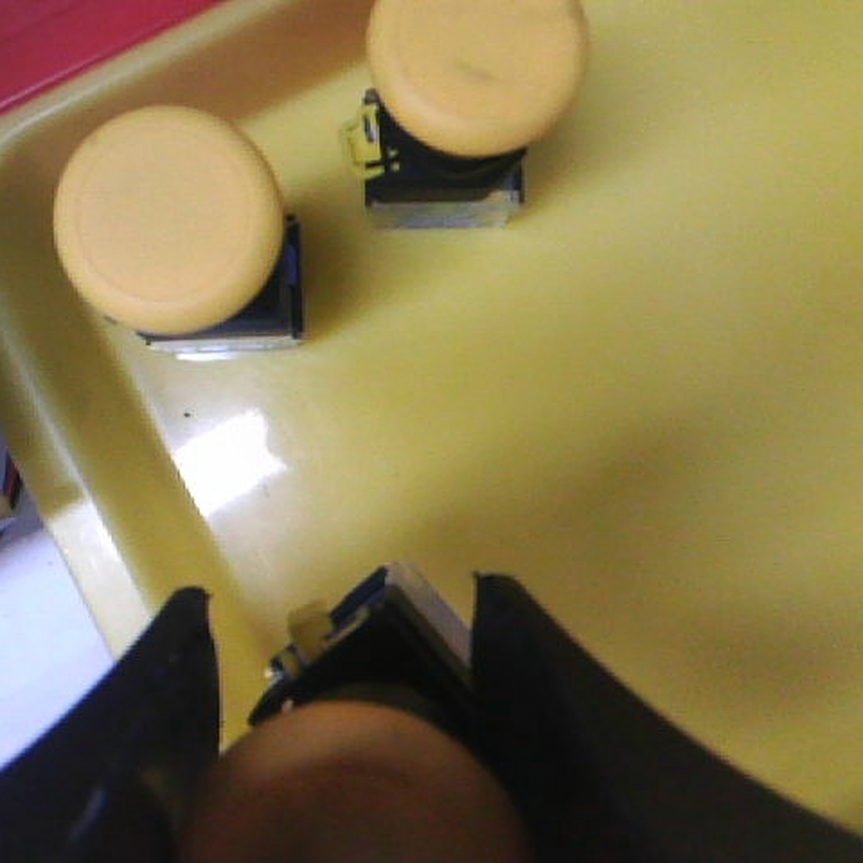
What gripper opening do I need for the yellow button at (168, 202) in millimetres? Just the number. 38
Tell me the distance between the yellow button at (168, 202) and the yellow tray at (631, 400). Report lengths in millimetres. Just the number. 129
